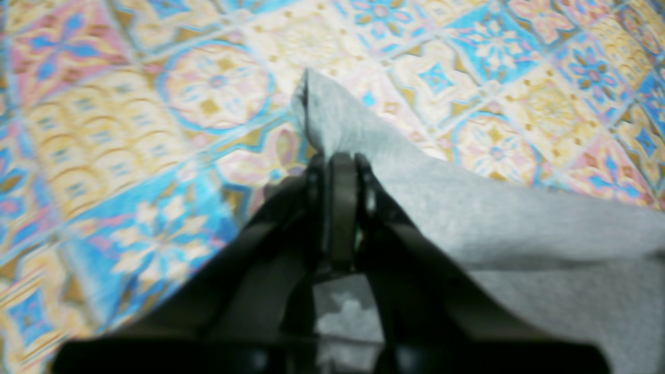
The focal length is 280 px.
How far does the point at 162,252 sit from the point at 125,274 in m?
0.025

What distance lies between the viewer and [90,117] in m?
0.206

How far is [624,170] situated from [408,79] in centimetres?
22.7

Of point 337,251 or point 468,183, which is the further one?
point 468,183

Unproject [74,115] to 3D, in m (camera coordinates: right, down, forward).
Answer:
(-0.194, -0.055, 0.205)

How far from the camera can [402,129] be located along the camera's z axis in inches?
9.59

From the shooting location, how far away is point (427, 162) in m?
0.213

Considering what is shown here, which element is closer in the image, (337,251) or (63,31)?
(337,251)

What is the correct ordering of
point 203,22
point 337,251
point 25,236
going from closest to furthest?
1. point 337,251
2. point 25,236
3. point 203,22

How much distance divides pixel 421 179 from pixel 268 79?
15.1 cm

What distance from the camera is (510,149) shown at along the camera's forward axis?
0.255 metres

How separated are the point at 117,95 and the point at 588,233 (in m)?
0.376

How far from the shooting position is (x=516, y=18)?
0.307 m

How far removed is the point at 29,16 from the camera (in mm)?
223

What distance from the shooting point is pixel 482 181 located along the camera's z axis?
0.708 feet

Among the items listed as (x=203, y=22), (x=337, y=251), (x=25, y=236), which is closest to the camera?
(x=337, y=251)

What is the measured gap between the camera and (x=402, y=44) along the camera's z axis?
10.73 inches

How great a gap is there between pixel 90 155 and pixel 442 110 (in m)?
0.281

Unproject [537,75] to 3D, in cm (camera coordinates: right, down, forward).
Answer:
(20.5, -11.8, 28.7)

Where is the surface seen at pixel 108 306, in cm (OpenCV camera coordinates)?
(-14.4, 7.3, 17.4)

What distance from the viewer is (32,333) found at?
0.539 ft

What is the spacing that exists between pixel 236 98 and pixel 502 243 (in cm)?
23.1
